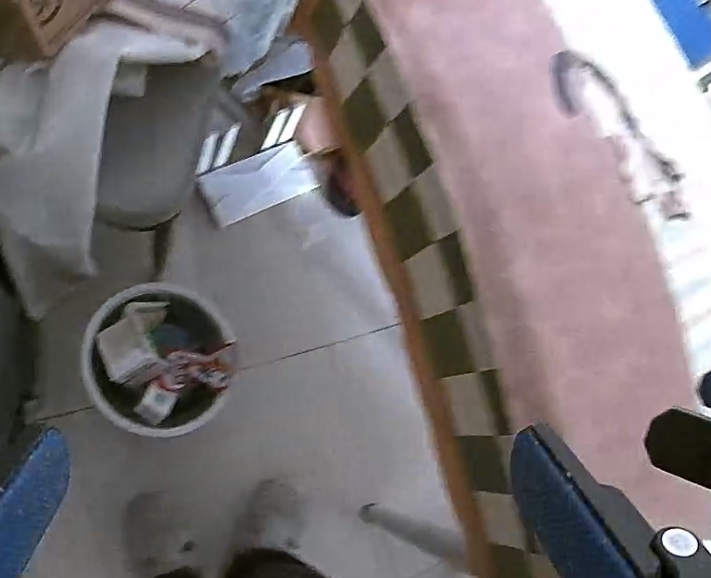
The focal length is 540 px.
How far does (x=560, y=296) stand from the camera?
54.0 centimetres

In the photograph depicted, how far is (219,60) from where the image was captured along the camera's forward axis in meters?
0.730

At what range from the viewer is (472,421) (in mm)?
598

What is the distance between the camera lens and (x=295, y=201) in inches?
49.06

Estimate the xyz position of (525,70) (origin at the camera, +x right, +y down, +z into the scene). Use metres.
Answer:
(0.222, -0.271, 0.618)

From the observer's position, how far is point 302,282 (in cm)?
120.6

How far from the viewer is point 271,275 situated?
3.872 ft

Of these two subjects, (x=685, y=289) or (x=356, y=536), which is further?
(x=356, y=536)

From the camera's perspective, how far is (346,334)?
1217 mm

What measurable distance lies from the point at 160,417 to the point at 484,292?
1.811 ft

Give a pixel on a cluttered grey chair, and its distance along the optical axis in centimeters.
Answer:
(143, 140), 69.9 centimeters

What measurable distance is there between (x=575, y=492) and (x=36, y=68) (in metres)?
0.700

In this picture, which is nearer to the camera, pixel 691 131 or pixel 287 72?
pixel 691 131

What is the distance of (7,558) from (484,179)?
527mm

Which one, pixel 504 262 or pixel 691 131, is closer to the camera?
pixel 504 262

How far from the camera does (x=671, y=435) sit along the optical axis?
0.142m

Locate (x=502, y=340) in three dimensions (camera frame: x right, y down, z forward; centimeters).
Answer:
(14.5, 5.1, 51.4)

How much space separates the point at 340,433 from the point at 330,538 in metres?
0.239
